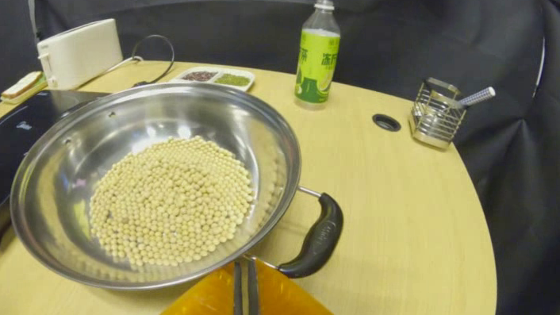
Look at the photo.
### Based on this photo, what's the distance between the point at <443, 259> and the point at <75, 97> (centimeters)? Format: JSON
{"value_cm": 59.2}

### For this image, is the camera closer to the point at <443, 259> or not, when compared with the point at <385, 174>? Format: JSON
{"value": true}

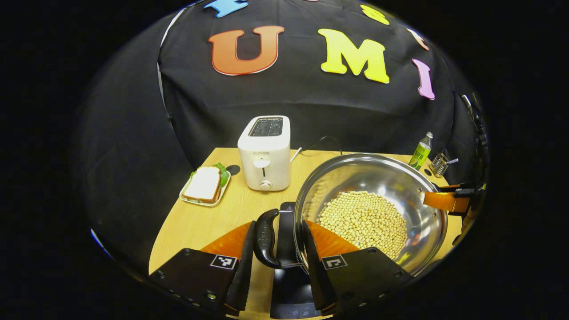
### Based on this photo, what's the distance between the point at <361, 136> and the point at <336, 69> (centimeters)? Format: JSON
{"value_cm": 33.7}

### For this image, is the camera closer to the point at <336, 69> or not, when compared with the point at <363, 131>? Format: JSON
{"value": true}

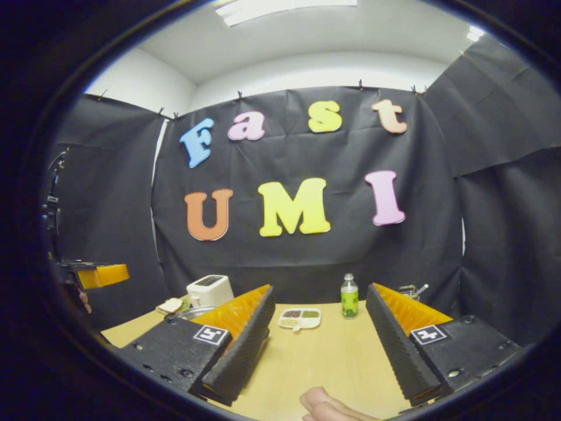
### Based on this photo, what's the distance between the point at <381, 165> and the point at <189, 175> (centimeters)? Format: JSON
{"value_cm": 109.7}

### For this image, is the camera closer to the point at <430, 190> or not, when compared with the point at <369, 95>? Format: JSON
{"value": true}

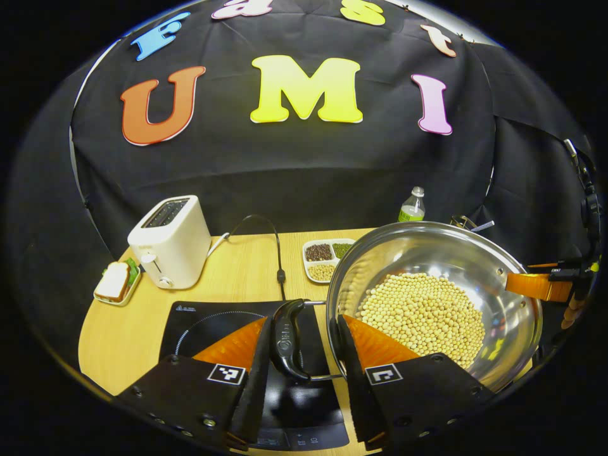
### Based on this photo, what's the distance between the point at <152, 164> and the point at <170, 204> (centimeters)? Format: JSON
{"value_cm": 21.2}

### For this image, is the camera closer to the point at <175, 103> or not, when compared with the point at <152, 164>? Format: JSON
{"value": true}

